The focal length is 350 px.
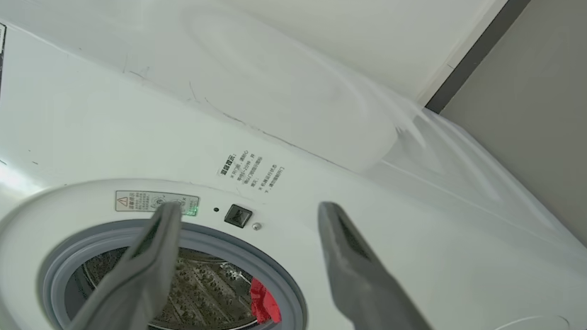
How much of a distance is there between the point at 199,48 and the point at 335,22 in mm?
522

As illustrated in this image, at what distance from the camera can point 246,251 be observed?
36.7cm

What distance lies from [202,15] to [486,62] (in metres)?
0.682

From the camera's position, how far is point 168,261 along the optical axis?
89 millimetres

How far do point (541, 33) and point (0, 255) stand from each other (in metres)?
0.989

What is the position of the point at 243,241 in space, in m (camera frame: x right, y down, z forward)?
(-0.054, 0.081, 0.362)

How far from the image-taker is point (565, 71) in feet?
2.232

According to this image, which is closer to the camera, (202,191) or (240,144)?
(240,144)

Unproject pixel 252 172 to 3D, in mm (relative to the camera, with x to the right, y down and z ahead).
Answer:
(-35, 6, 292)

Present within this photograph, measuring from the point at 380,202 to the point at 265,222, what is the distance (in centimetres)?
11.0

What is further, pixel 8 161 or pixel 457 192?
pixel 457 192

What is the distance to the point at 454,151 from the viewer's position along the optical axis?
589 mm

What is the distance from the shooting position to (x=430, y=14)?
32.48 inches

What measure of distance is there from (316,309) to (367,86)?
431mm

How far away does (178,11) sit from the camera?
446mm

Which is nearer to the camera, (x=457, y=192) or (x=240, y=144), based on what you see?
(x=240, y=144)

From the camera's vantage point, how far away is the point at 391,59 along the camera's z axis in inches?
34.35

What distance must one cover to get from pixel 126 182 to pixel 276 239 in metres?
0.160

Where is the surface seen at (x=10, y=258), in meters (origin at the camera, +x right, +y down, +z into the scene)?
(-0.324, 0.107, 0.349)

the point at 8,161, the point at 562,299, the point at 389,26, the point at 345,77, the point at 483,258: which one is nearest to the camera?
the point at 8,161

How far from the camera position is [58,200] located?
31.1cm

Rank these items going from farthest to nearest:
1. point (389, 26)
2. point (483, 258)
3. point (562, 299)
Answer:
1. point (389, 26)
2. point (562, 299)
3. point (483, 258)

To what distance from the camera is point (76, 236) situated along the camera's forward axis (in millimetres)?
341
